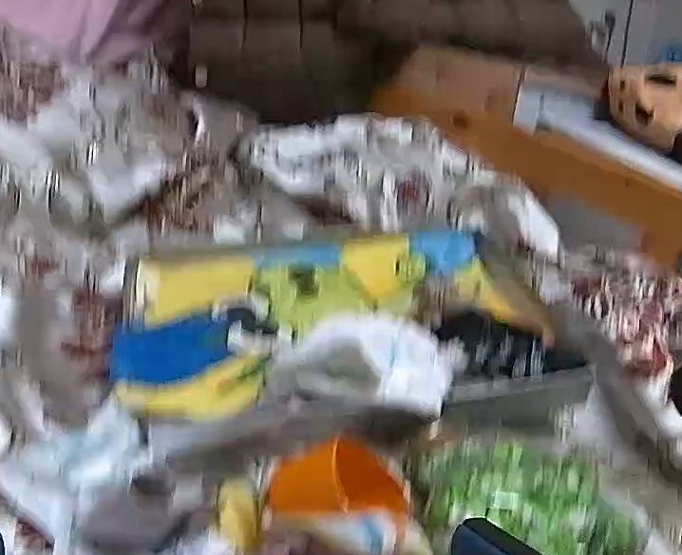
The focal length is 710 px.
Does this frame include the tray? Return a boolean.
True
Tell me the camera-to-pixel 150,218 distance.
81.9 centimetres
